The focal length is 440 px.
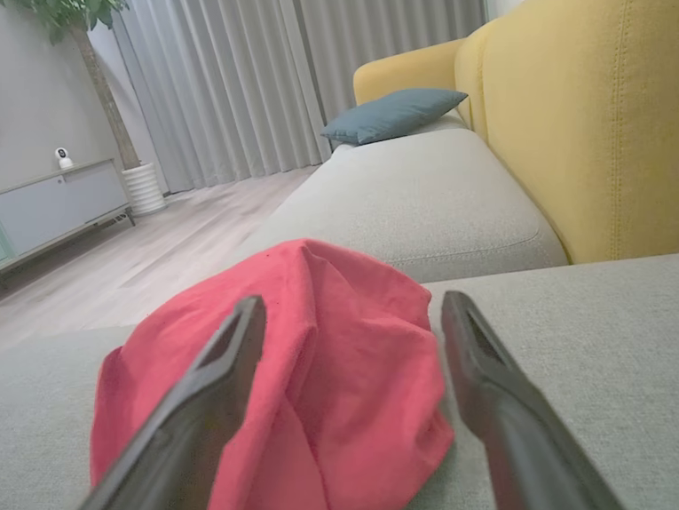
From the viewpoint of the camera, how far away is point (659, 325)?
0.286 meters

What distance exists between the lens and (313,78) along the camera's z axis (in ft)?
11.994

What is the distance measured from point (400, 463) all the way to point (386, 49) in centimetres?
370.6

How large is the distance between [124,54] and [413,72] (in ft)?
8.767

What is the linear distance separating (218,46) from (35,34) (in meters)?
1.291

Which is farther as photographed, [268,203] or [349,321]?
[268,203]

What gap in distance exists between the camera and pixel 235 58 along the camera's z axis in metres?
3.691

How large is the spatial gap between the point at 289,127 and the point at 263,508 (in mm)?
3850

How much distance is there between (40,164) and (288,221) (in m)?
2.803

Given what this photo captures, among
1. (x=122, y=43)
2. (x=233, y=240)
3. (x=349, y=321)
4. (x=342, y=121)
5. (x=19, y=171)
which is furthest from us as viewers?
(x=122, y=43)

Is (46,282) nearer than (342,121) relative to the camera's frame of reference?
No

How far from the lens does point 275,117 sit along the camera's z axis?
149.52 inches

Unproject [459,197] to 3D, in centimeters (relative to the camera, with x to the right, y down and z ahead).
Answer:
(20.4, -9.7, 74.5)

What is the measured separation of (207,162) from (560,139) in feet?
12.647

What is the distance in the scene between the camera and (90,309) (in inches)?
68.01

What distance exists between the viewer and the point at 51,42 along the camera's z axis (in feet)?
10.265

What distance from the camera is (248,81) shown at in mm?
3734

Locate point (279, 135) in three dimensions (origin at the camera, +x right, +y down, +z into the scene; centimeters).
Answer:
(-52.3, -103.5, 384.8)

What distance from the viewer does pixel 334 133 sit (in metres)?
1.826

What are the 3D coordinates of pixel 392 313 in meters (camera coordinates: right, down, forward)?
(0.035, 0.038, 0.284)

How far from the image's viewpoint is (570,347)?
0.930 ft

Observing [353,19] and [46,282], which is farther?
[353,19]

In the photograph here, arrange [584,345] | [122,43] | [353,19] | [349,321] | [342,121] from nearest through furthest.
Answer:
[349,321]
[584,345]
[342,121]
[353,19]
[122,43]
